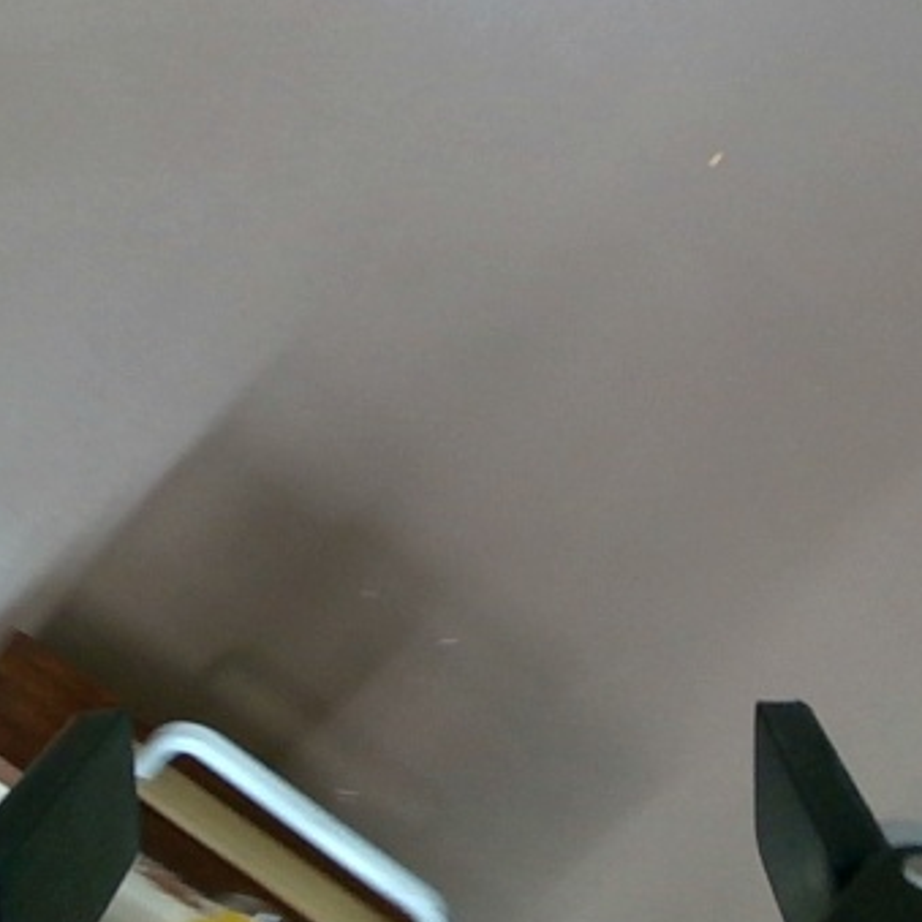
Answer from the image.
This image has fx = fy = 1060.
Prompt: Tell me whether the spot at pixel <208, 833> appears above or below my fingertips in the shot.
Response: below

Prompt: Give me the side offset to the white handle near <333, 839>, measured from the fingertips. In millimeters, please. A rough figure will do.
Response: 71 to the left

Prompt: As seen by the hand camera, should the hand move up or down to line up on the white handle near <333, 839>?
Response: down

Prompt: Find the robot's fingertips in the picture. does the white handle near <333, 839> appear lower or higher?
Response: lower

